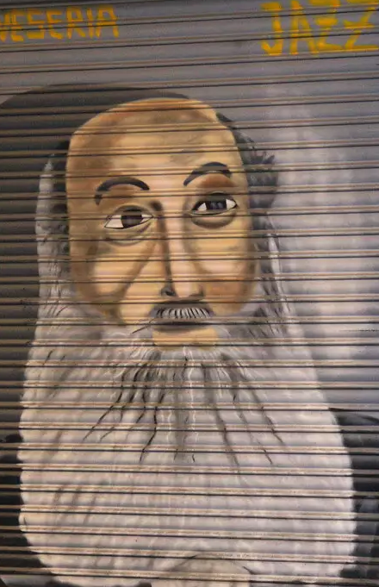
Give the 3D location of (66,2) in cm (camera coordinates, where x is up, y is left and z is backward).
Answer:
(142, 60, -731)

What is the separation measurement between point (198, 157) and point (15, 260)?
108 cm

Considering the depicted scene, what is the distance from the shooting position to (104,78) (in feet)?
23.9

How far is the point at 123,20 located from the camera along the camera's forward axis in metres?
7.24

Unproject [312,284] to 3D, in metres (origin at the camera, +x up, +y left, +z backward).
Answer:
(0.04, -0.57, -6.92)

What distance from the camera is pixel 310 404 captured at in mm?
6893

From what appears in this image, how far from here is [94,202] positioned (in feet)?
23.9

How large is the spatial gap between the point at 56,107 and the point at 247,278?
4.29 ft

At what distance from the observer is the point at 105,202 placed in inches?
287

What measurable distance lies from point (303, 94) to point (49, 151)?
1324mm

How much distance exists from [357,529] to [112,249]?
1.80 meters

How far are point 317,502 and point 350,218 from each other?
1.32 meters

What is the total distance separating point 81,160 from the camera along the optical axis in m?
7.32

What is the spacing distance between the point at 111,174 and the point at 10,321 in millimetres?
898

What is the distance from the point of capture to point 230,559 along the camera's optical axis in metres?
6.96

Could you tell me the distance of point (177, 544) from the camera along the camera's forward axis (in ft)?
23.1

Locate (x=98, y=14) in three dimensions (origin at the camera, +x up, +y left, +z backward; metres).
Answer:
(1.35, 0.44, -7.27)

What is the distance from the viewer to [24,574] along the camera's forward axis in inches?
289
